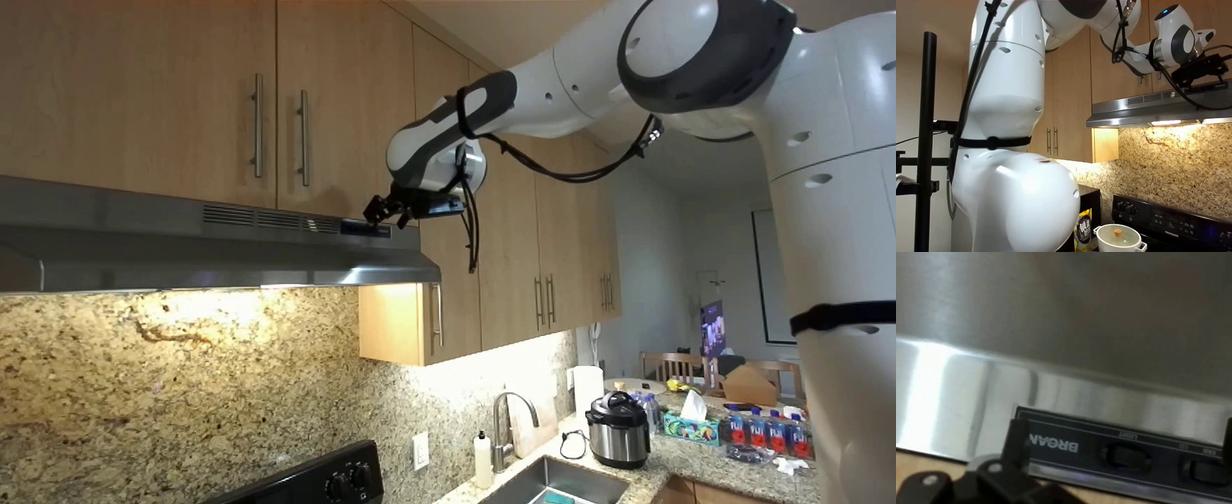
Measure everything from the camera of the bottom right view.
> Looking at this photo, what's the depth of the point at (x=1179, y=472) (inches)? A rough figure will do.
Roughly 8 inches.
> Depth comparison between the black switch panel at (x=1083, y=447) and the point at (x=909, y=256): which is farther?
The black switch panel at (x=1083, y=447) is deeper.
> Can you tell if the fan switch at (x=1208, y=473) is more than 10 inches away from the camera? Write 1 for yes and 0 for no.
0
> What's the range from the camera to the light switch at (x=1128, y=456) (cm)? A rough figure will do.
21 centimetres or so.
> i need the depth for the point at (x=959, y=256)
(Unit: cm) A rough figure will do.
The depth is 17 centimetres.
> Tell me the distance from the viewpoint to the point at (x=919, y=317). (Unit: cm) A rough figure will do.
Roughly 21 centimetres.
